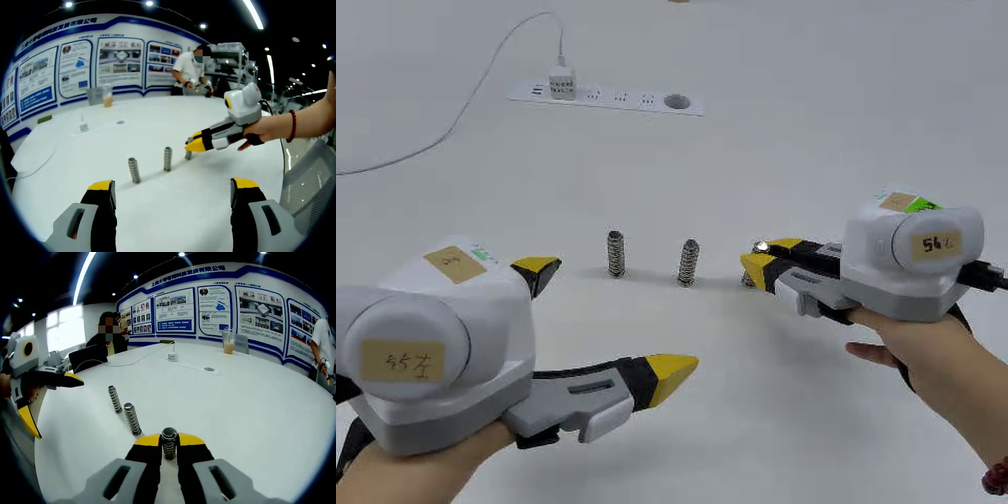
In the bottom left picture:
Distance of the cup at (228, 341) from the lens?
63.1 centimeters
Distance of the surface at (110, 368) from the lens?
45.7 centimeters
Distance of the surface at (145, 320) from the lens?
288.6 centimeters
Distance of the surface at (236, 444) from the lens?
12.7 centimeters
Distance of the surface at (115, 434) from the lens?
15.4 centimeters
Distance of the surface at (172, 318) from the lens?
232.3 centimeters
